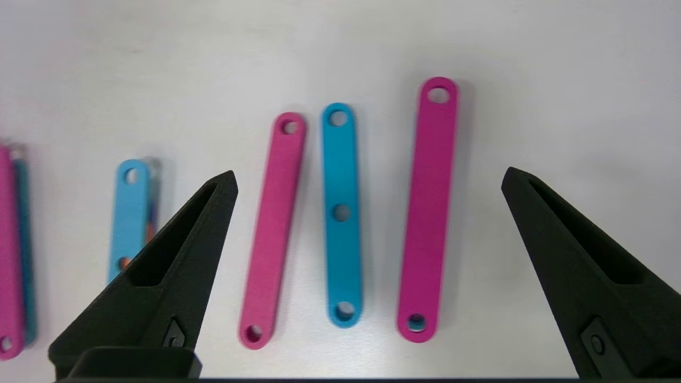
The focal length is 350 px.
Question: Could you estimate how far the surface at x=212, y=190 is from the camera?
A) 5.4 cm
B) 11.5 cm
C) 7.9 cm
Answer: B

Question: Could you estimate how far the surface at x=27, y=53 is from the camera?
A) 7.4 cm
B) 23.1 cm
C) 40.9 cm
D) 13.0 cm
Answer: B

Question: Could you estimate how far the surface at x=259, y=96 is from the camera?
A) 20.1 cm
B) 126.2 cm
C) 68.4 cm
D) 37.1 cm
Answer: A

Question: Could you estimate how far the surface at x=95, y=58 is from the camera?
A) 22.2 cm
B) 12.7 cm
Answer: A

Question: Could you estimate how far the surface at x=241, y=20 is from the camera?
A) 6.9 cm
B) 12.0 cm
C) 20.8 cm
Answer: C

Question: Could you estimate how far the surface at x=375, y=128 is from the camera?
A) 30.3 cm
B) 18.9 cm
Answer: B

